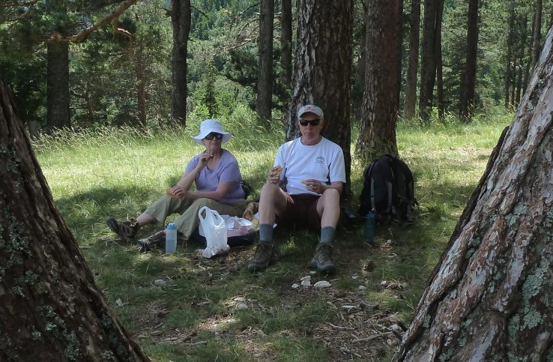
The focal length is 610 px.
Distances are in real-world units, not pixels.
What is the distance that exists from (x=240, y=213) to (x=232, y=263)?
76 cm

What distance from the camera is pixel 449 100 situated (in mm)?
36575

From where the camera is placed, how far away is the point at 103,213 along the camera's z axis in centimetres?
665

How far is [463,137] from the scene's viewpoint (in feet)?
34.7

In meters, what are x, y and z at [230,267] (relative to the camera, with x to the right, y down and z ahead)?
(-0.37, 0.70, 4.93)

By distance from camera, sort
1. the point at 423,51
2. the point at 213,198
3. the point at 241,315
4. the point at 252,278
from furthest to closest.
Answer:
the point at 423,51 → the point at 213,198 → the point at 252,278 → the point at 241,315

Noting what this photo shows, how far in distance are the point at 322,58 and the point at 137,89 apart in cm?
2445

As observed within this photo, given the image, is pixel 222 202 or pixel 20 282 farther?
pixel 222 202

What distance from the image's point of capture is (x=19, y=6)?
7063 mm

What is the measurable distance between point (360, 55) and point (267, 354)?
16037 millimetres

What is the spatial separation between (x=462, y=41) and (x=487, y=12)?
7.20 m

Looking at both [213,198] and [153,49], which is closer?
[213,198]

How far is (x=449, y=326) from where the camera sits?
158cm

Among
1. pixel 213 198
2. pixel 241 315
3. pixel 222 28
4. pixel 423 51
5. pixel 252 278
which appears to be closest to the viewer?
pixel 241 315

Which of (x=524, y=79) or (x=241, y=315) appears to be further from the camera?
(x=524, y=79)

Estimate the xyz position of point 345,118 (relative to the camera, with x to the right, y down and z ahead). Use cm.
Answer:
(65, -59, 580)

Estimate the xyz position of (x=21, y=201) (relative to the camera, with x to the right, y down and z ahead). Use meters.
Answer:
(-0.59, 0.05, 1.42)

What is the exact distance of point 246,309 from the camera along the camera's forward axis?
160 inches

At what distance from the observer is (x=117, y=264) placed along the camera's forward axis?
16.7ft

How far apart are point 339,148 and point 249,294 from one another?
1.53m

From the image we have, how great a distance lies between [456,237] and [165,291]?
3.09m

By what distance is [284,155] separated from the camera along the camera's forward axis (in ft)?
17.7

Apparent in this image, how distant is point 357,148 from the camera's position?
7.77 m
